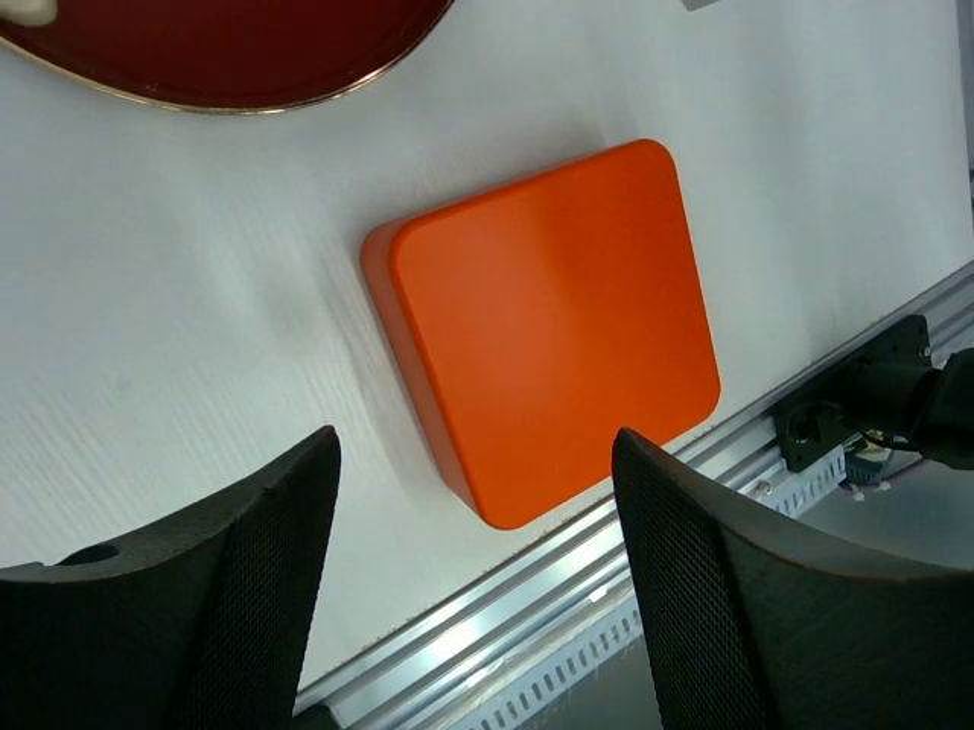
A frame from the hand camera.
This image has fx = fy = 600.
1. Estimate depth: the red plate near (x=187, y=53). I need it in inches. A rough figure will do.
The camera is separated from the red plate near (x=187, y=53) by 12in.
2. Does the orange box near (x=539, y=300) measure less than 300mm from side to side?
yes
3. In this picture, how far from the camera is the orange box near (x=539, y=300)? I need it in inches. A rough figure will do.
The estimated depth of the orange box near (x=539, y=300) from the camera is 13in.
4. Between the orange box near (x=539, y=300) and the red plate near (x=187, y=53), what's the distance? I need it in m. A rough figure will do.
The distance from the orange box near (x=539, y=300) to the red plate near (x=187, y=53) is 0.22m.
